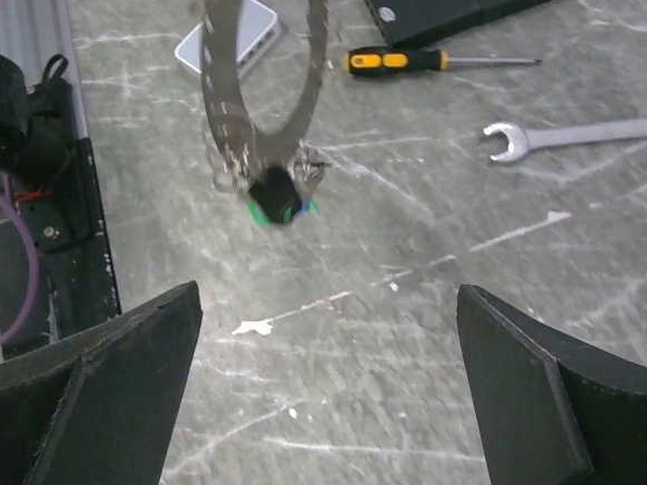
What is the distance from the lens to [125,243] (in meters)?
0.494

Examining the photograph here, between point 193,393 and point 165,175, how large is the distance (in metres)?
0.221

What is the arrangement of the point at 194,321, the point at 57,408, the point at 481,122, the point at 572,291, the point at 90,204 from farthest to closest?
the point at 90,204 > the point at 481,122 > the point at 572,291 > the point at 194,321 > the point at 57,408

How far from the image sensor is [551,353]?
0.281 feet

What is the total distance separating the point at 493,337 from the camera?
0.111m

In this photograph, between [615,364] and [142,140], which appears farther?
[142,140]

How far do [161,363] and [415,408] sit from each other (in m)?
0.333

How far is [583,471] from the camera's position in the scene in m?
0.070

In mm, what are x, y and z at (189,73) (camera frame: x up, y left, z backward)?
(188, 149, -538)

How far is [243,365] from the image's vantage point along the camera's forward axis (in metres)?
0.443

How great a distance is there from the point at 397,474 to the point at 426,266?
17.9cm

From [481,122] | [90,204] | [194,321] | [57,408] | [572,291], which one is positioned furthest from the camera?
[90,204]

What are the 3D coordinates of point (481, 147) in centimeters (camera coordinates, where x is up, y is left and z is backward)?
(9.4, -15.5, -46.4)

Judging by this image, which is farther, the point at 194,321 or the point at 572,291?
the point at 572,291

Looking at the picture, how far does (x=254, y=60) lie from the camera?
0.528 m

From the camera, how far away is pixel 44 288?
0.489 meters

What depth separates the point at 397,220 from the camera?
18.00 inches

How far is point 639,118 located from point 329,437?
0.419 m

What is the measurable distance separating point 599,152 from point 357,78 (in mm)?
252

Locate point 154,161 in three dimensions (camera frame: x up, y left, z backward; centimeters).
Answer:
(8.6, 17.7, -51.5)

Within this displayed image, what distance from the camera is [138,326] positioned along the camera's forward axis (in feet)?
0.355

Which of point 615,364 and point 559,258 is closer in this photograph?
point 615,364

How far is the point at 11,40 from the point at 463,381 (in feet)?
2.084
